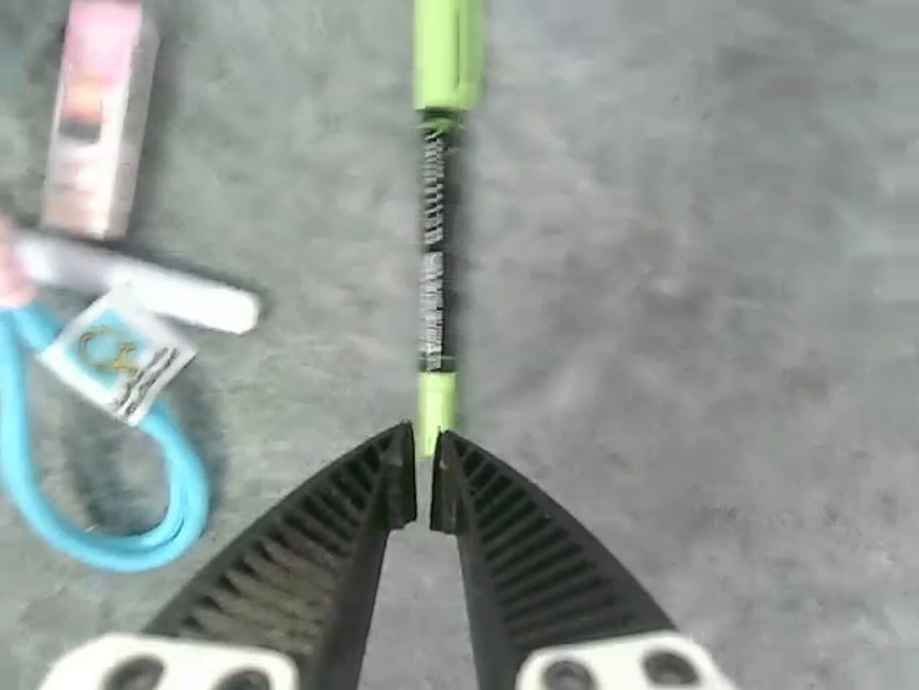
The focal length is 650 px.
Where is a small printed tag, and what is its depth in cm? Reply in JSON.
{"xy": [117, 352], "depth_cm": 17.9}
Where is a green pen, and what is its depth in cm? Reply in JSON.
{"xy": [448, 58], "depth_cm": 18.7}
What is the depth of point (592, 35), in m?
0.20
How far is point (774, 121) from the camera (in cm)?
20.3
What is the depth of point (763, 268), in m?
0.21
